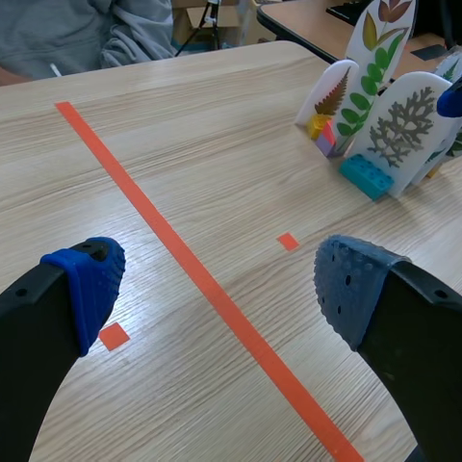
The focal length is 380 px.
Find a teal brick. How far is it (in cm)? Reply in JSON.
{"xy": [367, 176], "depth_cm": 49.6}
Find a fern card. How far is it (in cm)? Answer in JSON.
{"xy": [331, 96], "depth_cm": 52.6}
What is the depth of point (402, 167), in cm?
48.3
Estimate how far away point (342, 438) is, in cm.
29.9
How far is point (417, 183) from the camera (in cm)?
52.9
